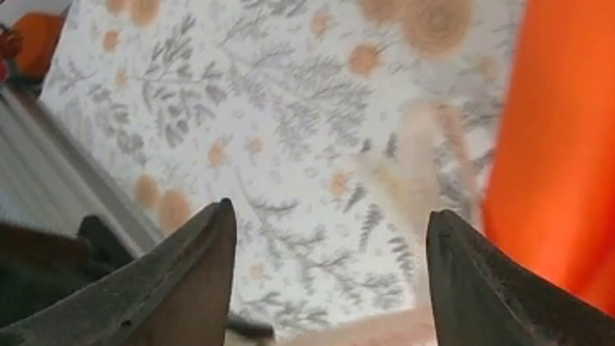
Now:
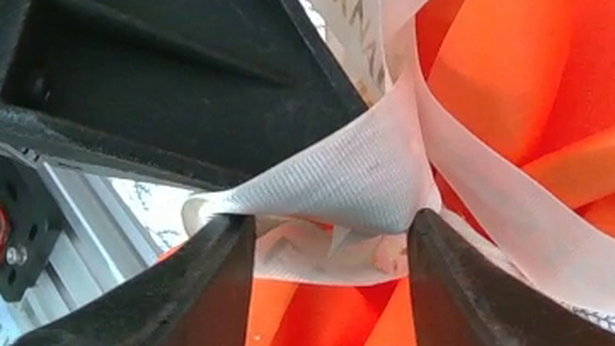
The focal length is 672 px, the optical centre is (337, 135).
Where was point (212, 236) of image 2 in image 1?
on the gripper
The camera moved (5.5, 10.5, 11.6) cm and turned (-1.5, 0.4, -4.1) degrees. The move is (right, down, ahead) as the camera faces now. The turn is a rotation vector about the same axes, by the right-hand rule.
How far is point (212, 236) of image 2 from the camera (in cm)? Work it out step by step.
Same point in image 1: it moves with the camera, so can't triangulate
Estimated depth ≈ 12.2 cm
